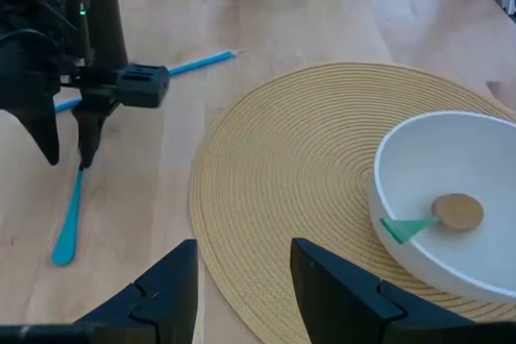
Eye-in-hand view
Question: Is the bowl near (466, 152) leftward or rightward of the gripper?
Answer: Right for the bowl near (466, 152).

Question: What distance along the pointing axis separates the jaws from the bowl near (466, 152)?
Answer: Roughly 0.18m ahead of the tips.

